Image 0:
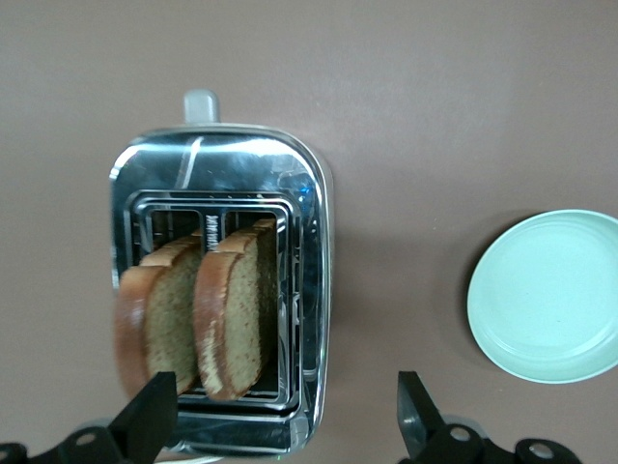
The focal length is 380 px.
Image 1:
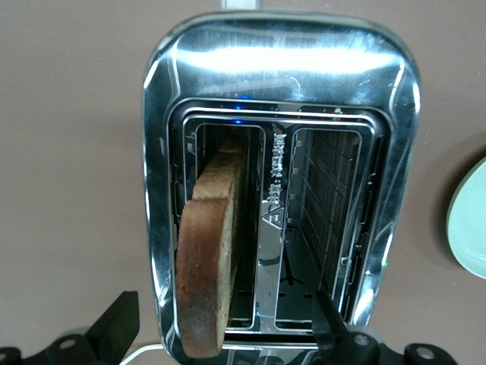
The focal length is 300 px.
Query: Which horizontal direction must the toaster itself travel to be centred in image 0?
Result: right
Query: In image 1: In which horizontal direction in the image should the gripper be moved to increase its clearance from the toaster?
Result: left
